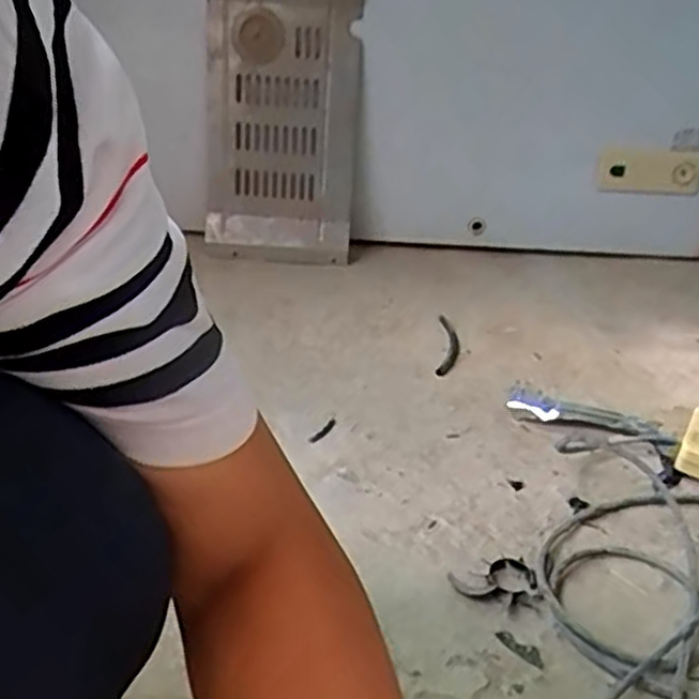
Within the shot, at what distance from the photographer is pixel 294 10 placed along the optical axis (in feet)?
3.774

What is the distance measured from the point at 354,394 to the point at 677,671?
50.9 centimetres

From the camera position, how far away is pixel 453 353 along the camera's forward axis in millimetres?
1081

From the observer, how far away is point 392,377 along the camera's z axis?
1.045 metres

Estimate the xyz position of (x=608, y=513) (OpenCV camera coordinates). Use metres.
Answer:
(0.264, 0.167, 0.808)

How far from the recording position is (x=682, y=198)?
1.247 m

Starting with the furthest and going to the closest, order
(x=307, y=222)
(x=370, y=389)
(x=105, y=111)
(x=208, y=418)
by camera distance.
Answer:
(x=307, y=222) > (x=370, y=389) > (x=208, y=418) > (x=105, y=111)

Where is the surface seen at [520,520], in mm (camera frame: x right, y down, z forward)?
(175, 175, 812)

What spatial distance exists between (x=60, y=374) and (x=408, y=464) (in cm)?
67.2

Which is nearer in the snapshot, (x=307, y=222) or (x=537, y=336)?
(x=537, y=336)

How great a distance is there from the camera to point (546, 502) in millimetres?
827

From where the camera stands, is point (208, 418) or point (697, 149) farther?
point (697, 149)

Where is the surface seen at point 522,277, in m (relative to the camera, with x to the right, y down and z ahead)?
(0.272, -0.112, 1.247)

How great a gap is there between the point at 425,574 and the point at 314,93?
0.769m

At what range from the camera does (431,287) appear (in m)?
1.263

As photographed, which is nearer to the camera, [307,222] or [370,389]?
[370,389]

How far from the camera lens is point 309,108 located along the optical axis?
48.18 inches

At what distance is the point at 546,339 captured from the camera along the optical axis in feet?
3.674

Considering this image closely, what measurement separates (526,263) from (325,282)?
0.322m

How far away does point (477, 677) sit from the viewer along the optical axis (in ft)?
2.092

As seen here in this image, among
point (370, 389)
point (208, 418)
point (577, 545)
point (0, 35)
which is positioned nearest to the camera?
point (0, 35)

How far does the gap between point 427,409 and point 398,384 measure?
0.074 meters

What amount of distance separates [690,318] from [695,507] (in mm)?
473
